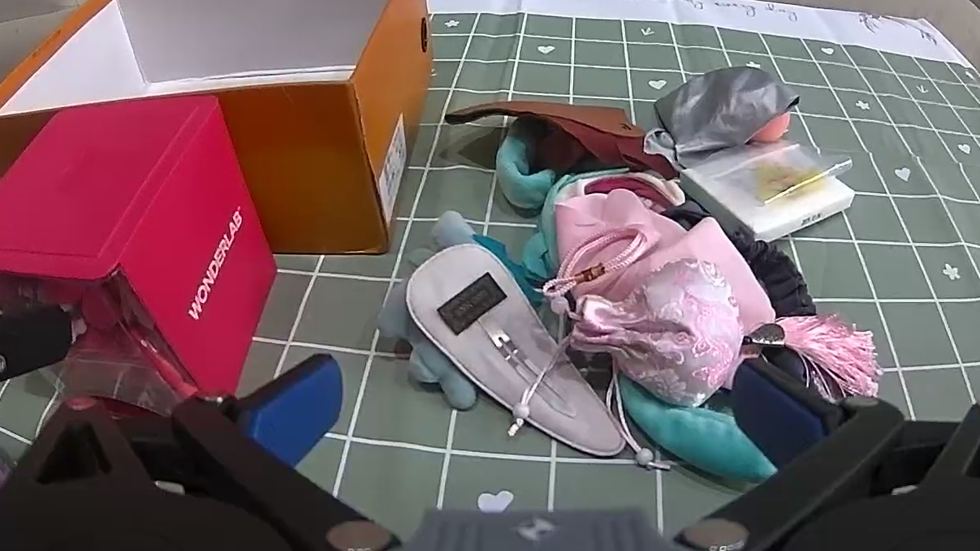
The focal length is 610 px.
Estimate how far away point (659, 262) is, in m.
0.276
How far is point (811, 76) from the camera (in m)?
0.488
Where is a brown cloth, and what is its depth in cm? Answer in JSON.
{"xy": [574, 126], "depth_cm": 33.8}
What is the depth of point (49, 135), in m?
0.231
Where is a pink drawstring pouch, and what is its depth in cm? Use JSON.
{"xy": [663, 312], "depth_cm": 24.4}
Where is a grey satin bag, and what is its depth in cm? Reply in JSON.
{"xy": [720, 109], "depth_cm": 38.3}
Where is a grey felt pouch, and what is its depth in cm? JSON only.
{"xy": [501, 353], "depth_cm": 27.1}
